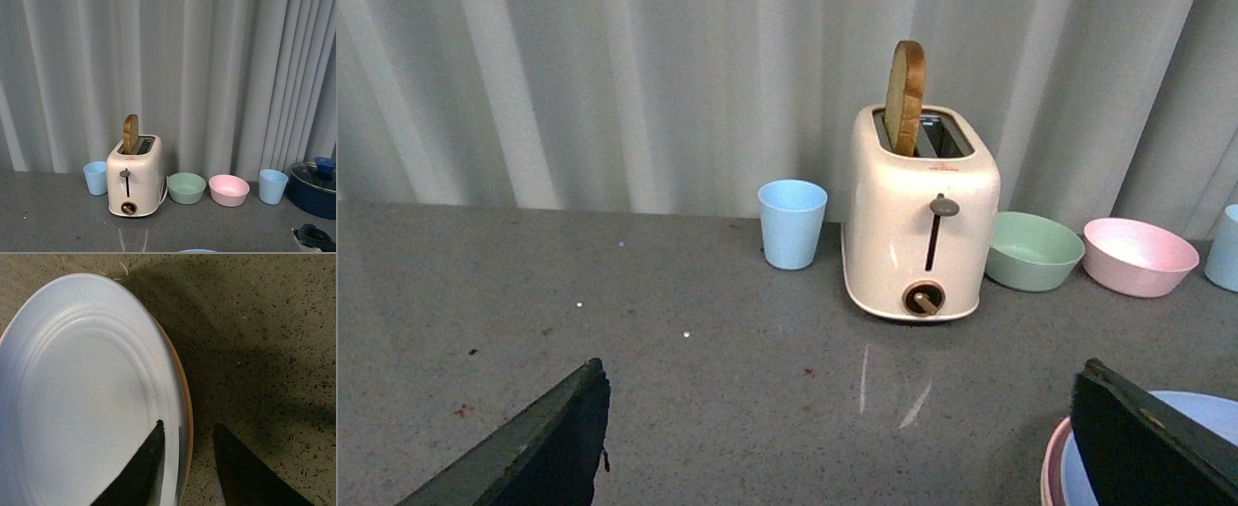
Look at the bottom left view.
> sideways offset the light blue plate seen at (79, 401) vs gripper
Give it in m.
The horizontal offset in the image from the tool tip to the light blue plate seen at (79, 401) is 0.080 m to the left.
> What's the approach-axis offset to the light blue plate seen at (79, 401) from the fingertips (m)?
In the pointing direction, the distance still to close between the jaws and the light blue plate seen at (79, 401) is 0.063 m.
